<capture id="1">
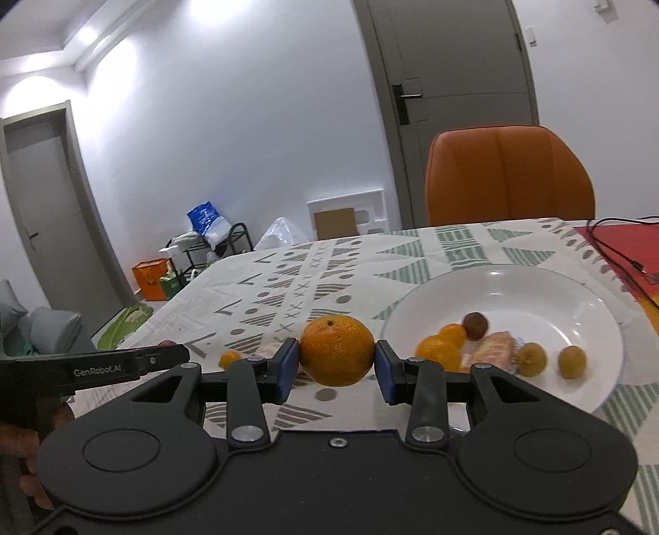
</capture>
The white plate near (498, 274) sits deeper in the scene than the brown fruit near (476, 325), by 4 centimeters.
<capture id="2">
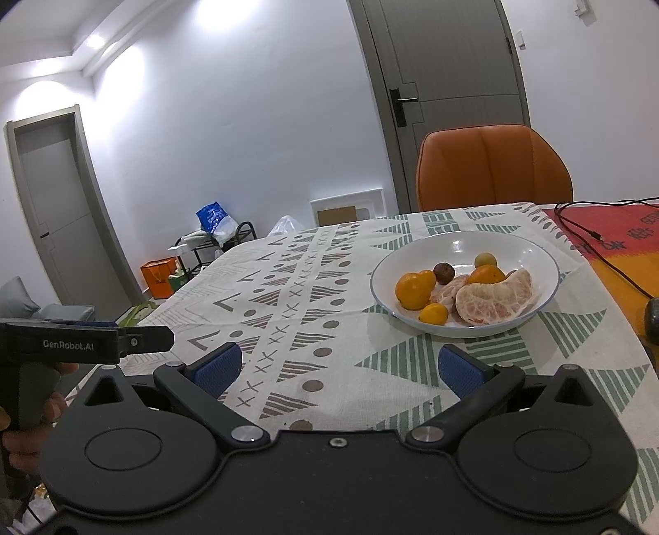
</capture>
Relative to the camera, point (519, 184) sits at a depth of 75 centimeters.
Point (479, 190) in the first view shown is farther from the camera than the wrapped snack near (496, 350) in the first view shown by 47 centimeters.
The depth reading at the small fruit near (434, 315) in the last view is 27 centimeters.
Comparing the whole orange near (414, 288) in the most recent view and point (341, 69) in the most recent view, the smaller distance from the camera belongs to the whole orange near (414, 288) in the most recent view.
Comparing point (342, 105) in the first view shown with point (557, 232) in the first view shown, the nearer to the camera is point (557, 232) in the first view shown.
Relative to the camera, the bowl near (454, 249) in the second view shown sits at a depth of 38 centimeters.
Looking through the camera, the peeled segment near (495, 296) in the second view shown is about 26 centimeters away.
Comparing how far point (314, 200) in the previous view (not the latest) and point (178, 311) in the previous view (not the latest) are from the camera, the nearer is point (178, 311) in the previous view (not the latest).
